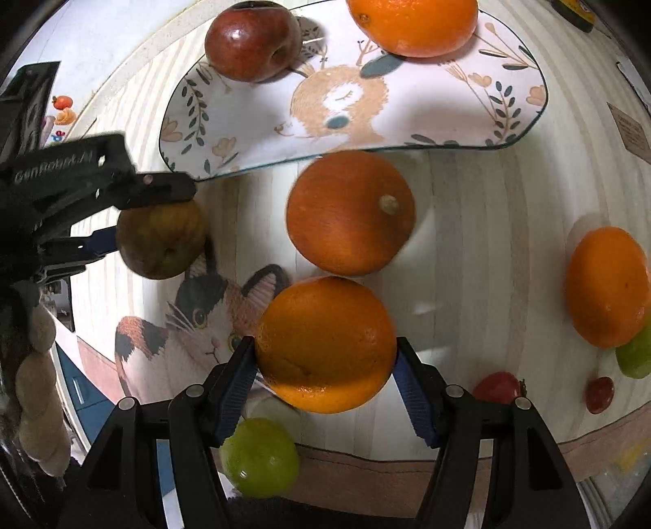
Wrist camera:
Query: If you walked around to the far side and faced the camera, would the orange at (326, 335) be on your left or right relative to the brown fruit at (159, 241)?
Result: Left.
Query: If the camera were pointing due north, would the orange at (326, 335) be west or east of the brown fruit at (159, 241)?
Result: East.
